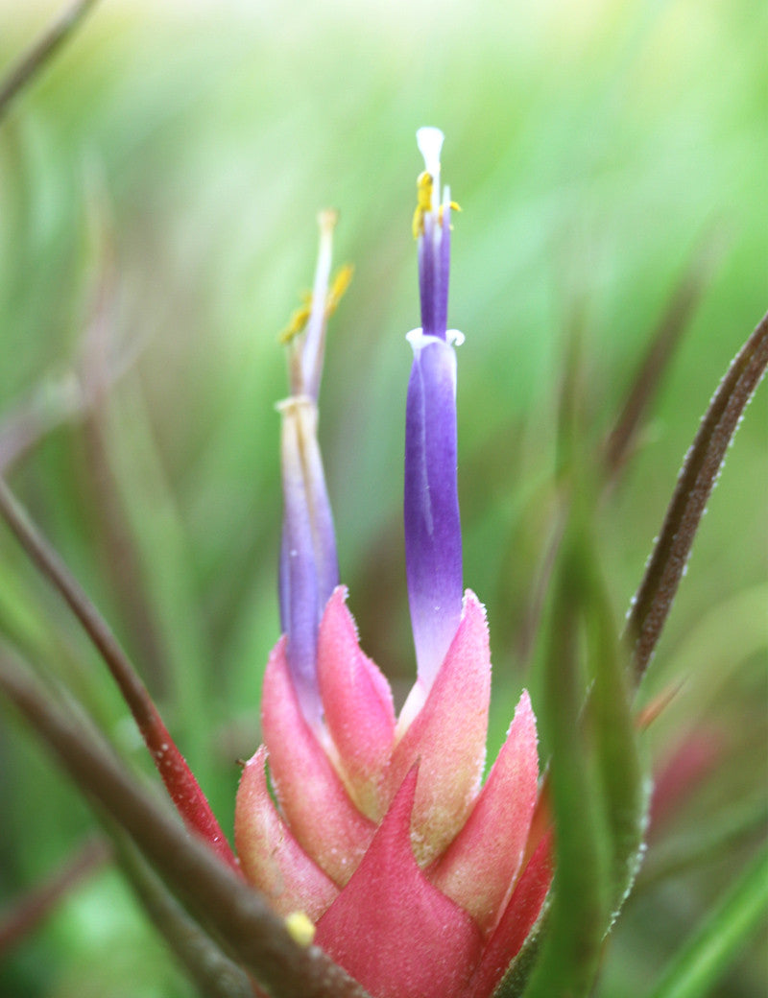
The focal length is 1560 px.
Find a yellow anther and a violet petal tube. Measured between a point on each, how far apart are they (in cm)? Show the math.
Yellow anther: at (422, 201), depth ~ 10.5 cm
Violet petal tube: at (434, 503), depth ~ 10.1 cm
Difference in the image plane ~ 2.0 cm
Depth difference = 10.5 - 10.1 = 0.4 cm
Total distance = sqrt(difference in the image plane**2 + depth difference**2) = sqrt(2.0**2 + 0.4**2) = 2.0 cm
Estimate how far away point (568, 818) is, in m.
0.083
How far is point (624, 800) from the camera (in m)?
0.086
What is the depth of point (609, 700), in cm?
8.3
